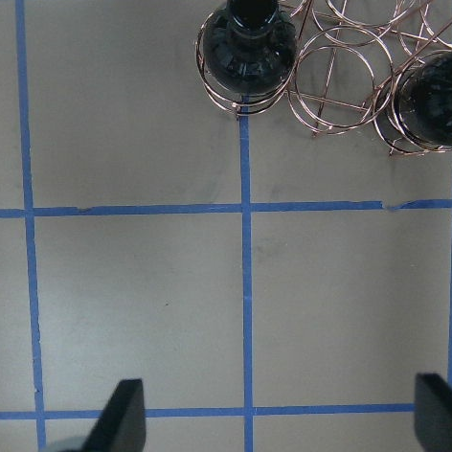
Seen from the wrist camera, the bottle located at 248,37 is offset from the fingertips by 10mm to the left.
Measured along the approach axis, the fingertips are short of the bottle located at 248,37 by 97mm.
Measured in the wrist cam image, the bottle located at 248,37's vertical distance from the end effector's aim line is 152mm up.
